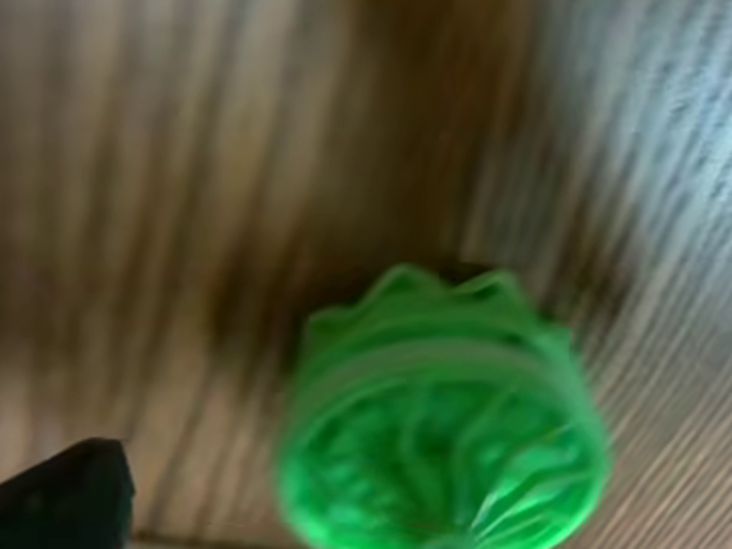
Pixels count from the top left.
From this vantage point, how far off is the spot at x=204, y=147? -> around 98 mm
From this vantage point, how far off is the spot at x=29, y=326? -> around 117 mm
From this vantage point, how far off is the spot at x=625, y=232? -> around 103 mm
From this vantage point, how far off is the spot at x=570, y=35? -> around 86 mm
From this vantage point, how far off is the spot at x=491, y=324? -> around 94 mm
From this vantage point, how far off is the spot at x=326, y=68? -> around 90 mm
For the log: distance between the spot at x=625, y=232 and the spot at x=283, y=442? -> around 62 mm
